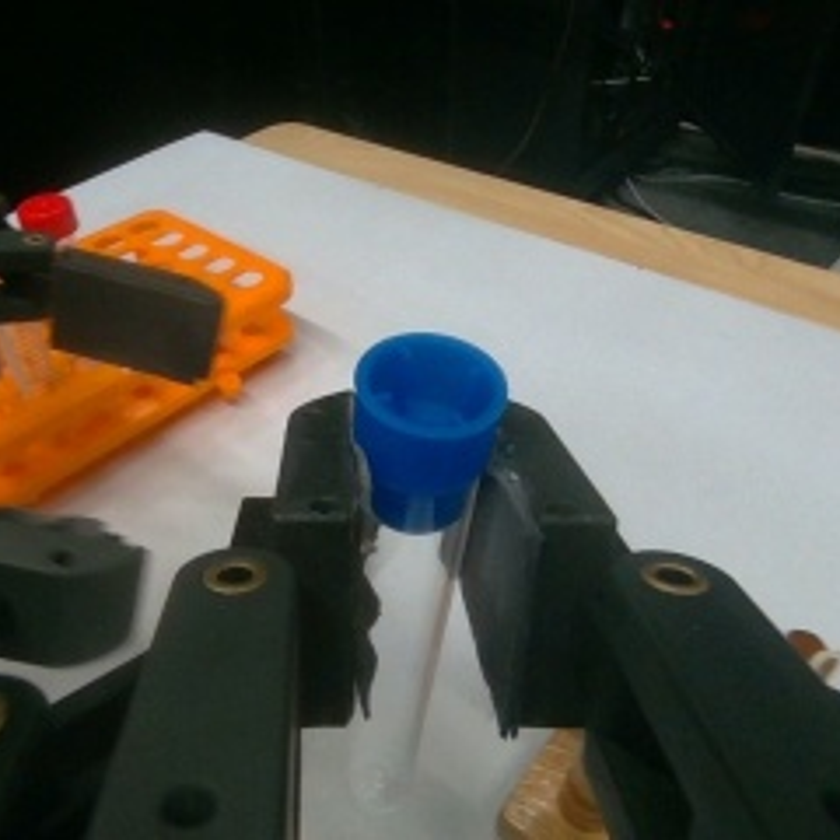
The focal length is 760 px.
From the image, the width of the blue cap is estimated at 13 mm.
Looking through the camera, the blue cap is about 74 mm away.
